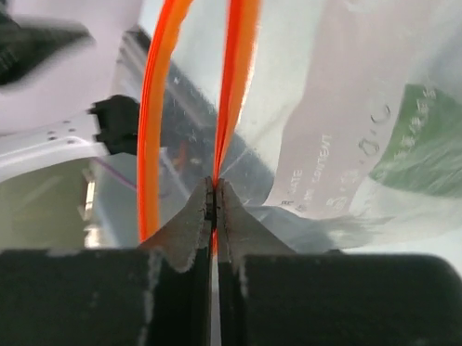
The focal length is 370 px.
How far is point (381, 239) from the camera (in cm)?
35.8
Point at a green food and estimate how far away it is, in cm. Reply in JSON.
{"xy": [433, 150], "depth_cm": 31.2}
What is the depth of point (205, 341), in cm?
7.4
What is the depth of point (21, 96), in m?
0.787
